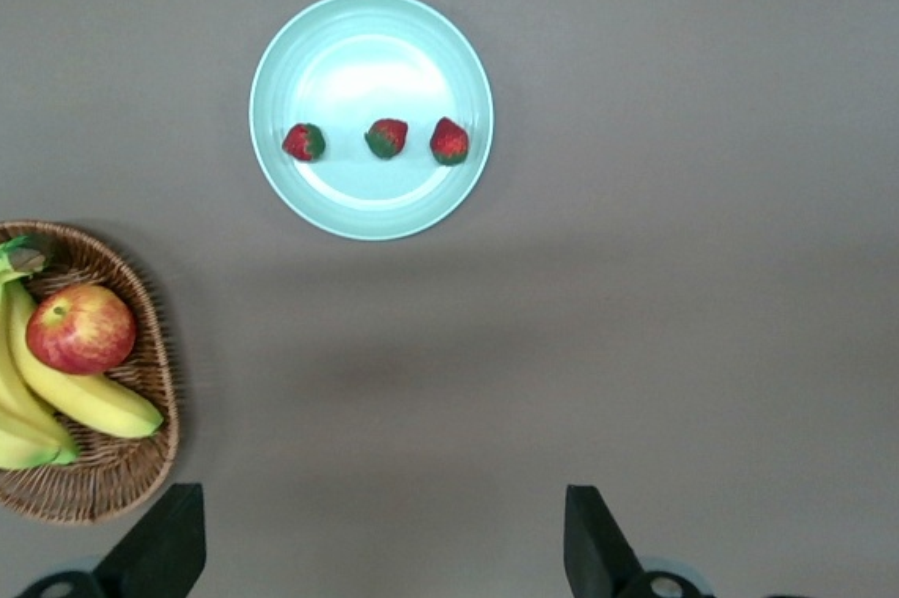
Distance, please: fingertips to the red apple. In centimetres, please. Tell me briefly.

Close to 41.0 cm.

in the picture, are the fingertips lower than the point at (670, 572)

No.

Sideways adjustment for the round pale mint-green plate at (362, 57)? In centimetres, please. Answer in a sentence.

My estimate is 4.2 cm left.

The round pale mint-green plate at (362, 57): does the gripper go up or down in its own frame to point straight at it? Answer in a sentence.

Go up.

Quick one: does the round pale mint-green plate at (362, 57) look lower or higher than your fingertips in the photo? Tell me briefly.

The round pale mint-green plate at (362, 57) is higher in the photo.

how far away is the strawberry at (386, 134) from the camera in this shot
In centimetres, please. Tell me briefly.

Maybe 49.1 cm.

